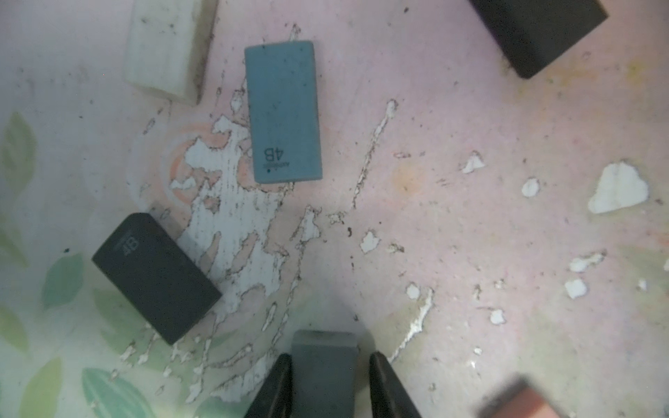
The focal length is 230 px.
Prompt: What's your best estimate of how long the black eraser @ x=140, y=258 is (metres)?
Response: about 0.044 metres

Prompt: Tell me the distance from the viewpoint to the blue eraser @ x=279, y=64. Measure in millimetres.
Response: about 80 millimetres

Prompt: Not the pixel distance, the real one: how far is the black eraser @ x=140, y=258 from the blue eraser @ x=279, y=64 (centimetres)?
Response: about 8.3 centimetres

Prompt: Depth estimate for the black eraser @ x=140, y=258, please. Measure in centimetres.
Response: about 8.7 centimetres

